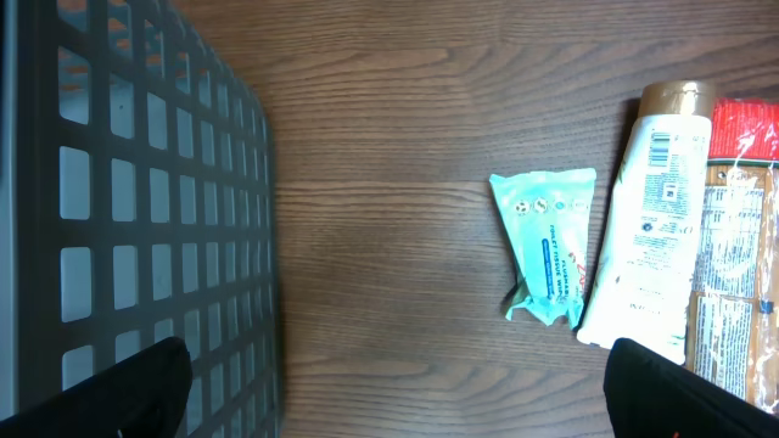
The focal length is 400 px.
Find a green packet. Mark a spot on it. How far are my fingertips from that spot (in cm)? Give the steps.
Where the fingertips would meet: pixel (387, 360), depth ≈ 9.5 cm
Green packet: pixel (542, 198), depth ≈ 31.5 cm
Ahead = object depth − fingertip depth = 31.5 − 9.5 = 22.0 cm
Right of the fingertips ≈ 12.1 cm
Down from the fingertips ≈ -5.1 cm
Distance = √(ahead² + right² + down²) = √(22.0² + 12.1² + (-5.1)²) = 25.6 cm
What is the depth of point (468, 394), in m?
0.348
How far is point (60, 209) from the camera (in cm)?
13.3
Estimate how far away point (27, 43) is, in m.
0.123
